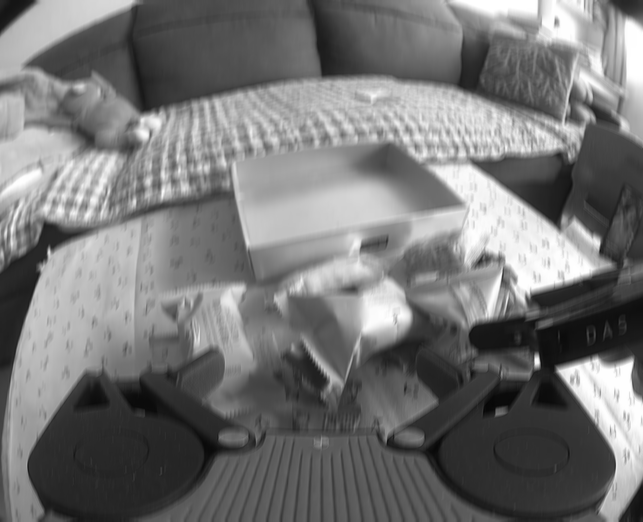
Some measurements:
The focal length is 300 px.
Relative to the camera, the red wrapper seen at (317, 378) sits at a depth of 17 cm.
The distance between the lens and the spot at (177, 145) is 43 cm.
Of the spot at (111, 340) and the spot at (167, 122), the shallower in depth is the spot at (111, 340).
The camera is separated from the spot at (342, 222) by 36 cm.
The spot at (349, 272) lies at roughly 27 cm from the camera.
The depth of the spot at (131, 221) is 38 cm.
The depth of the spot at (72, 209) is 35 cm.
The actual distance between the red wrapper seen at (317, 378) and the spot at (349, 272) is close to 12 cm.
